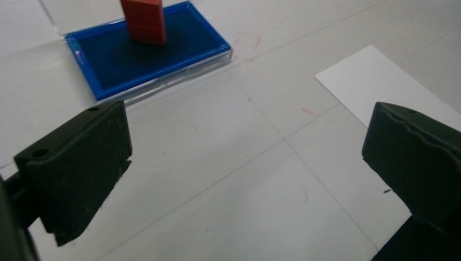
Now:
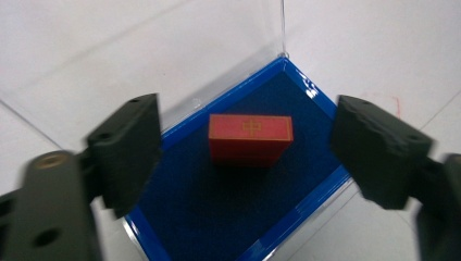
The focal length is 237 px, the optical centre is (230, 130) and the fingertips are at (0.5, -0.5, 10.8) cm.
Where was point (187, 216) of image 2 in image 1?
[110, 59]
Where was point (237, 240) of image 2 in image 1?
[135, 72]
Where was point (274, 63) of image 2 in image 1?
[181, 3]
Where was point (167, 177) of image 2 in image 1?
[103, 43]
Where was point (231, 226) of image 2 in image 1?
[133, 66]
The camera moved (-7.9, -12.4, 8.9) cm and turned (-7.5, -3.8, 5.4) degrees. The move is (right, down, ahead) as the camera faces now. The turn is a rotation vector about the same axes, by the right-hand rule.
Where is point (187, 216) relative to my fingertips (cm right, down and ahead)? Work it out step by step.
Match in image 1: (110, 59)
Lens distortion: small
Corrected for the turn = (110, 59) rotated by (7.5, 3.8, -5.4) degrees = (117, 38)
Parallax in y = 38 - 216 = -178 px
Pixels from centre = 38 - 130 = -92 px
Depth = (focal length * move down - pixels from centre * move ahead) / parallax = (237 * (-12.4) - (-92) * 8.9) / (-178) = (-2938.8 - (-818.8)) / (-178) = -2120 / (-178) = 11.9 cm
Right of the camera = (x - centre x) * depth / focal length = (187 - 230) * 11.9 / 237 = -2.2 cm
Down from the camera = (y - centre y) * depth / focal length = (216 - 130) * 11.9 / 237 = 4.3 cm
Offset = (right, down, depth) - fingertips = (-2.2, 4.3, 11.9) - (0.5, -0.5, 10.8) = (-2.7, 4.8, 1.1) cm
Would closing now pinch that exact spot? no
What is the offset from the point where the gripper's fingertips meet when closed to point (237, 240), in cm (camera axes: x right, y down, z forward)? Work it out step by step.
Match in image 1: (135, 72)
Lens distortion: small
Corrected for the turn = (135, 72) rotated by (7.5, 3.8, -5.4) degrees = (143, 49)
Parallax in y = 49 - 240 = -191 px
Pixels from centre = 49 - 130 = -81 px
Depth = (focal length * move down - pixels from centre * move ahead) / parallax = (237 * (-12.4) - (-81) * 8.9) / (-191) = (-2938.8 - (-720.9)) / (-191) = -2217.9 / (-191) = 11.6 cm
Right of the camera = (x - centre x) * depth / focal length = (237 - 230) * 11.6 / 237 = 0.3 cm
Down from the camera = (y - centre y) * depth / focal length = (240 - 130) * 11.6 / 237 = 5.4 cm
Offset = (right, down, depth) - fingertips = (0.3, 5.4, 11.6) - (0.5, -0.5, 10.8) = (-0.2, 5.9, 0.8) cm
Would closing now pinch that exact spot? no
